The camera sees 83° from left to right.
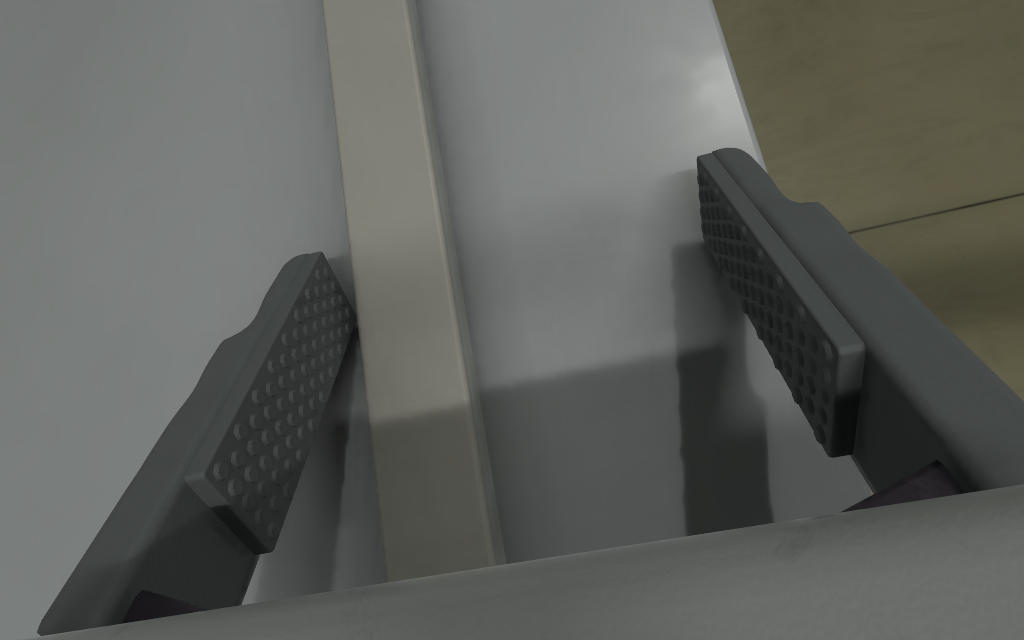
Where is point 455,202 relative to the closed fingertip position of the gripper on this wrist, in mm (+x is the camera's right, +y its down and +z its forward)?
(-16, -13, 17)

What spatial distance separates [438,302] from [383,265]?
1.8cm

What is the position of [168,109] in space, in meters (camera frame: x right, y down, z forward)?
(-0.113, -0.069, 0.189)

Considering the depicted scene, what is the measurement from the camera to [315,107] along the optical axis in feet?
0.58

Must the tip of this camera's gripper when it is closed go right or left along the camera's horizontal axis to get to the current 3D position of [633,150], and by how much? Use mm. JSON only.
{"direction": "right", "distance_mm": 33}

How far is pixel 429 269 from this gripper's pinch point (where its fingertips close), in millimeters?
22

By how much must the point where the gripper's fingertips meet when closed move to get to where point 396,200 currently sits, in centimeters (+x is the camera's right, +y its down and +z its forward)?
(-3.0, -1.1, 0.3)

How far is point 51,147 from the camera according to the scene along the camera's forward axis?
19.5 centimetres

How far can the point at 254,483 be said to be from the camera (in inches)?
3.90

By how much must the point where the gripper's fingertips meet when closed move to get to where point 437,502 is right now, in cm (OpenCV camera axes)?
(-1.7, 6.1, -1.6)

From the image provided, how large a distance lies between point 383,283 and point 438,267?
0.048ft

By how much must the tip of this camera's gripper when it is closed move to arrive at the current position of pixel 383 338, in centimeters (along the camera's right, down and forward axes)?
(-3.1, 2.5, -0.4)

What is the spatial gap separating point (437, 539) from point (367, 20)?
0.14 m

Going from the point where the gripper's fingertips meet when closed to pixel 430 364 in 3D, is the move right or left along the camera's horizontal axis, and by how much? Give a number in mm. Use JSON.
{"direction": "left", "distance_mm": 19}

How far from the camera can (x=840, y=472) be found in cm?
12.9

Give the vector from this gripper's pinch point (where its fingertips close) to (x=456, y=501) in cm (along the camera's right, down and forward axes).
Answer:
(-1.2, 6.1, -1.6)

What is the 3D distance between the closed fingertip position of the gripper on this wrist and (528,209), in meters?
0.02

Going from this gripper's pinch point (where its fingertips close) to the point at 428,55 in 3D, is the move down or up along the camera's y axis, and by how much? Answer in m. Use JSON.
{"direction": "up", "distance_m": 0.060}

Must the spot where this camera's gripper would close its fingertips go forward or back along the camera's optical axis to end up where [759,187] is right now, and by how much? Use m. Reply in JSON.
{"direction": "back", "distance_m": 0.034}

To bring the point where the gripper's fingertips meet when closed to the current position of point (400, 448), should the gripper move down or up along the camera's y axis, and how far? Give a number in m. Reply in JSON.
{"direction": "down", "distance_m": 0.050}
